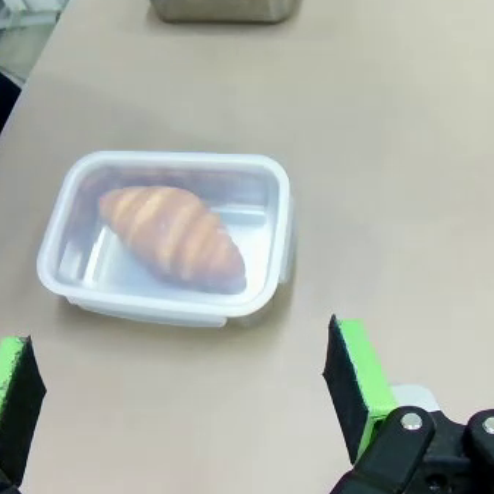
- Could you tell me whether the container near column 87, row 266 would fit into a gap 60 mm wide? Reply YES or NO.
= NO
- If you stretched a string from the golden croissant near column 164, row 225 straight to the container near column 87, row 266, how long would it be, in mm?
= 87
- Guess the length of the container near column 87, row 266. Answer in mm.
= 195
